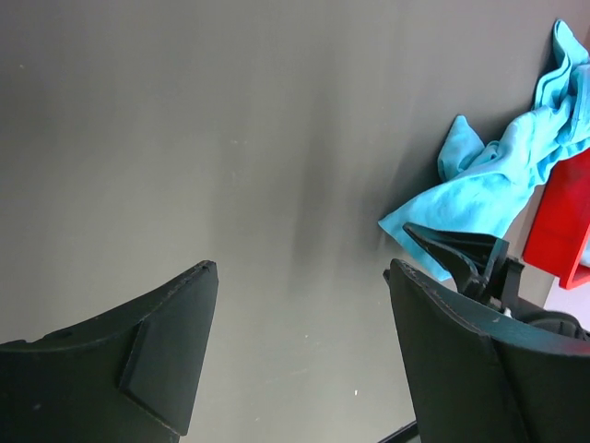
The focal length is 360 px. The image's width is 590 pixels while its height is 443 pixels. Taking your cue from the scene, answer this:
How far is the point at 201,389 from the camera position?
29.9cm

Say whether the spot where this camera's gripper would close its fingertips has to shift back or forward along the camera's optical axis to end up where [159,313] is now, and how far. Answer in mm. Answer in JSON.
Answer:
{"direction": "back", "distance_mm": 57}

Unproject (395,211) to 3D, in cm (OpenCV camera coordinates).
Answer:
(9.3, -1.0, 35.0)

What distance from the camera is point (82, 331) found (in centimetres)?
7.6

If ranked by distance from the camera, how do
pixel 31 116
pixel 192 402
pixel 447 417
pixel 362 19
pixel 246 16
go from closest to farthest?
pixel 447 417
pixel 192 402
pixel 31 116
pixel 246 16
pixel 362 19

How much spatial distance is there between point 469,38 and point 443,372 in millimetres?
363

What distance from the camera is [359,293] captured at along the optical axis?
38.0 centimetres

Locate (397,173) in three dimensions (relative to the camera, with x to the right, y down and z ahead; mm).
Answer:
(96, -48, 352)

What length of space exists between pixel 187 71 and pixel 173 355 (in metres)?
0.173

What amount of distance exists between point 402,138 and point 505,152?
0.359ft

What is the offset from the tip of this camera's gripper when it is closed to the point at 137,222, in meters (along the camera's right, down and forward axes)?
(-0.103, -0.019, 0.076)

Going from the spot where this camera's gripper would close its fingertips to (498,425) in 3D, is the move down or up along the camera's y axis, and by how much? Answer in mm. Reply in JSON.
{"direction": "down", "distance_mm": 20}

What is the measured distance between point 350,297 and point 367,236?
0.067 meters

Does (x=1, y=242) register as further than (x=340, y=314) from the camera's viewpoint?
No

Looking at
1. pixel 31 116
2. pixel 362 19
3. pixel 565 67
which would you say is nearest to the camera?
pixel 31 116

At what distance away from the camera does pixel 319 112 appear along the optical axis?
0.277 metres

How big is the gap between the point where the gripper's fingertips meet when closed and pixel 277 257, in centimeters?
15.2

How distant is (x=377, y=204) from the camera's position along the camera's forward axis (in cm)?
35.0

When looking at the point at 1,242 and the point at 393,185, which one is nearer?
the point at 1,242

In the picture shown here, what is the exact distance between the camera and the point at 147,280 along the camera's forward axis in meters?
0.242

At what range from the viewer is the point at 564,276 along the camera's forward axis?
54.0 centimetres

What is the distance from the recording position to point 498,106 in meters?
0.417

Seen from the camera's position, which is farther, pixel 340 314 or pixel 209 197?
pixel 340 314

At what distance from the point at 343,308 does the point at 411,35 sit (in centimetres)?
26.2

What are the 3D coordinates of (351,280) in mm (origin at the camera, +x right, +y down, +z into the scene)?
(52, 58, 364)

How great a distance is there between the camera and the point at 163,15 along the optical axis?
197 mm

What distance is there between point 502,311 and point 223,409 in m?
0.245
